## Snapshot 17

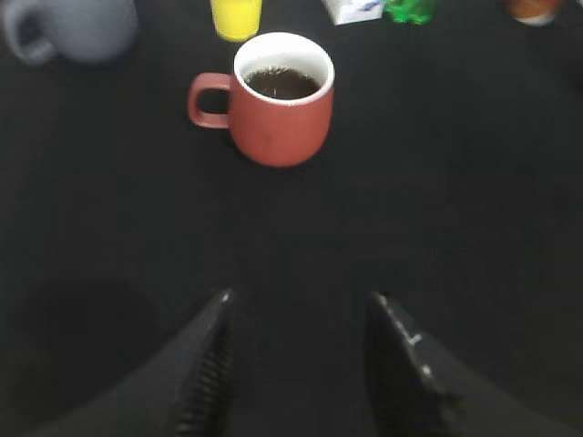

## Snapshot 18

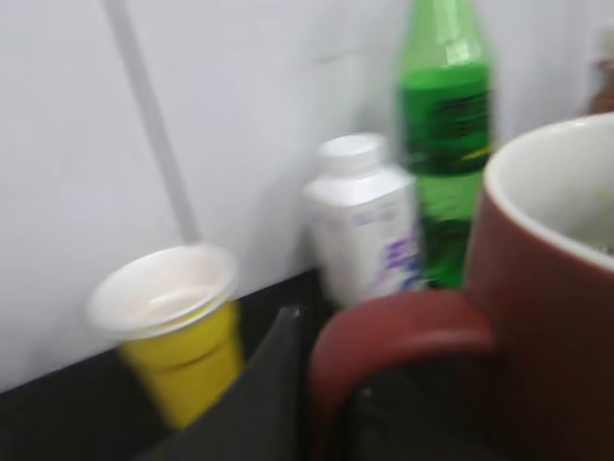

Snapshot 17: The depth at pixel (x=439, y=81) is 47.0 centimetres.
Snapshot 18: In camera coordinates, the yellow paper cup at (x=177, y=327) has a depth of 22.6 centimetres.
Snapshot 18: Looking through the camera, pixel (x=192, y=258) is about 27.8 centimetres away.
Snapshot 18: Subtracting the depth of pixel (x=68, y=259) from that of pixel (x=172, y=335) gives -7.7 centimetres.
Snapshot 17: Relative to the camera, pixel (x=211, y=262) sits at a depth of 33.6 centimetres.
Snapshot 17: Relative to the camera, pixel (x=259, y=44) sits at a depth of 36.0 centimetres.
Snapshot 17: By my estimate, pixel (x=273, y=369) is 30.1 centimetres from the camera.
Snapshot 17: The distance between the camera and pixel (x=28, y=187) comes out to 35.4 centimetres.
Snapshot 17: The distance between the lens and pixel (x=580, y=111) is 46.9 centimetres.
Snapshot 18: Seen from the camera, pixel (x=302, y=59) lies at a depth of 33.7 centimetres.
